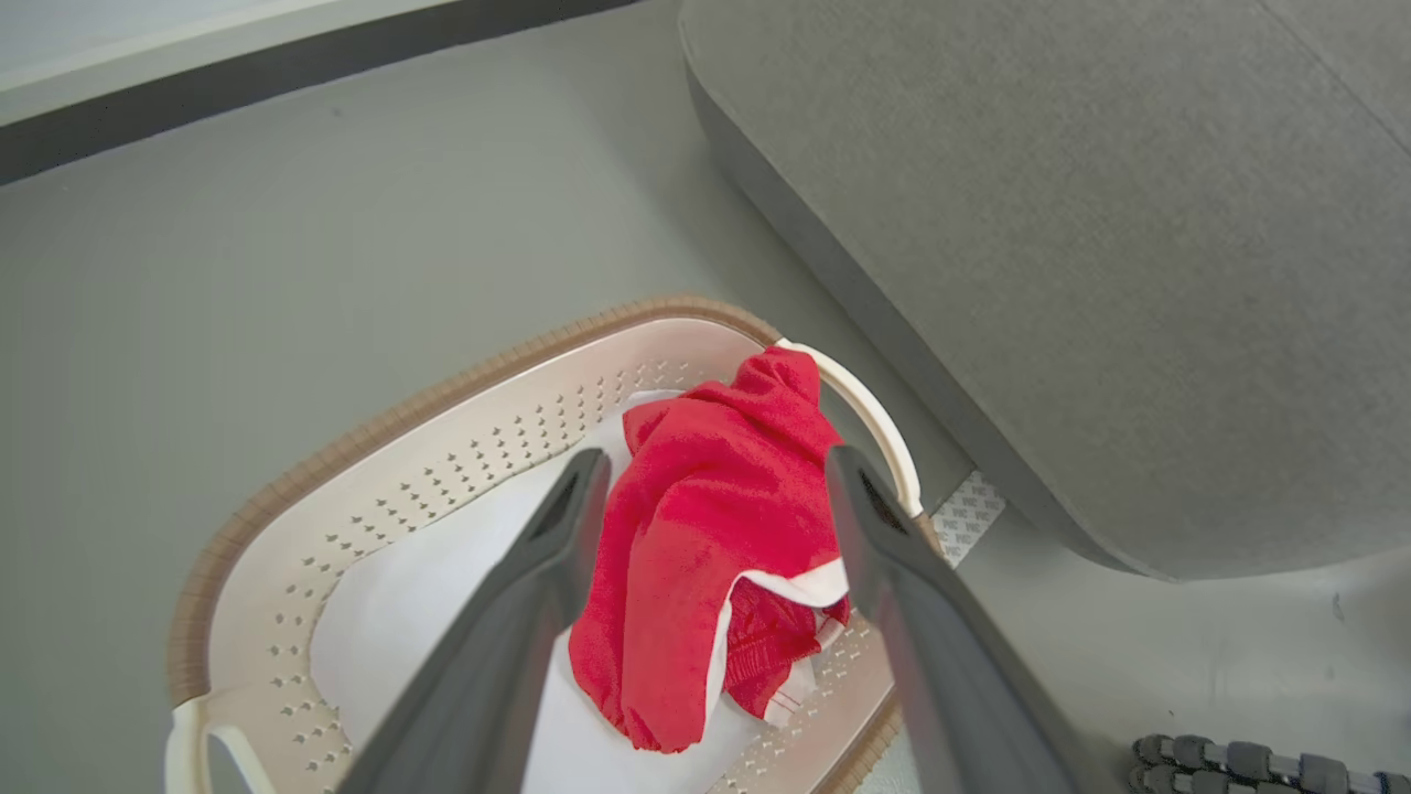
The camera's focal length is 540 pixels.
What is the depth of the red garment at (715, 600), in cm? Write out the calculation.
Real span ≈ 18.3 cm
Edges: (679, 750), (776, 349)
Apparent span = √((776 - 679)² + (750 - 349)²) = 413 px
Distance = focal length × real span / apparent span = 540 × 18.3 / 413 = 23.9 cm
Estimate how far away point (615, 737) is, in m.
0.30
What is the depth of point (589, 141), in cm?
51.8
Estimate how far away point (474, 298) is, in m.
0.43
